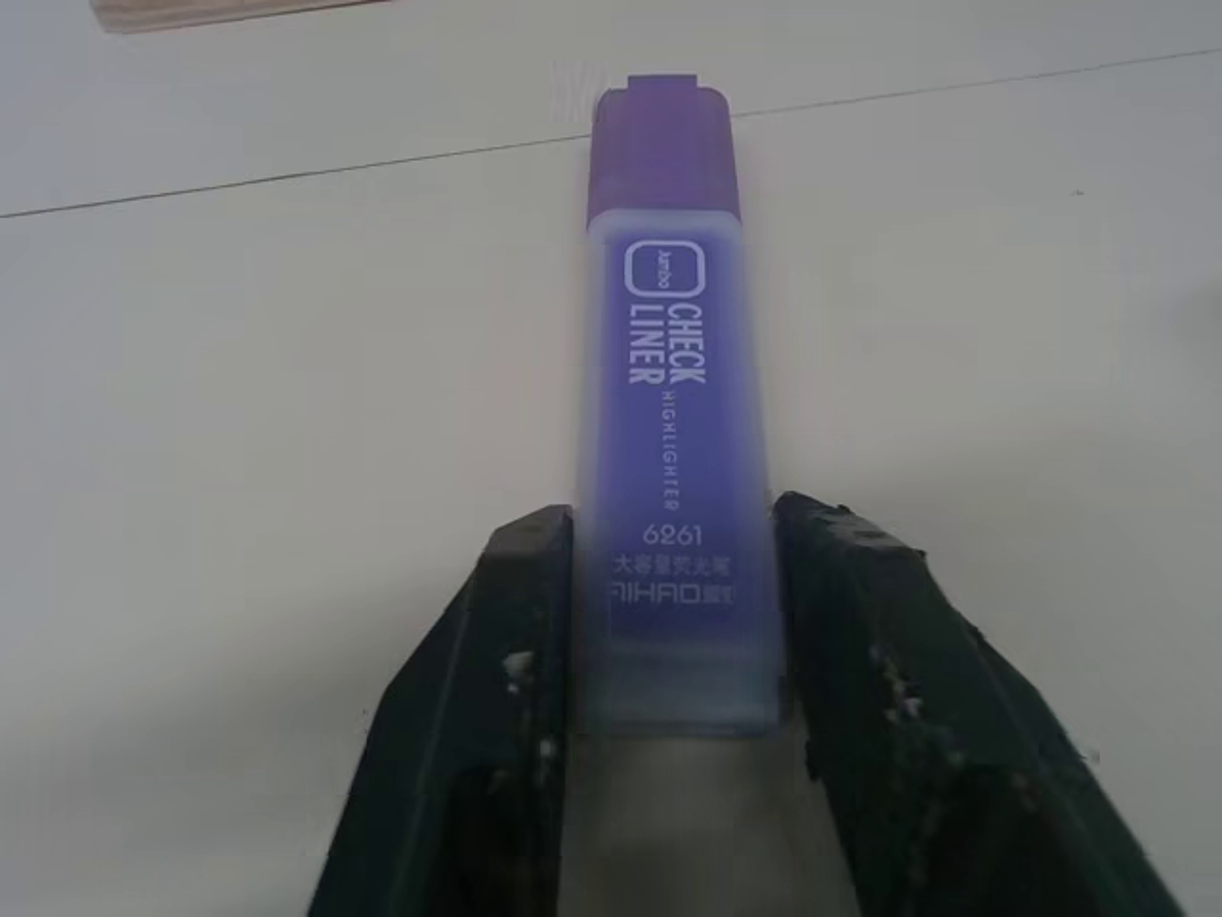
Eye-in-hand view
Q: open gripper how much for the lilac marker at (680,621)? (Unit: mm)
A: 23 mm
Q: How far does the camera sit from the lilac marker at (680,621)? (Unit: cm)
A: 9.2 cm
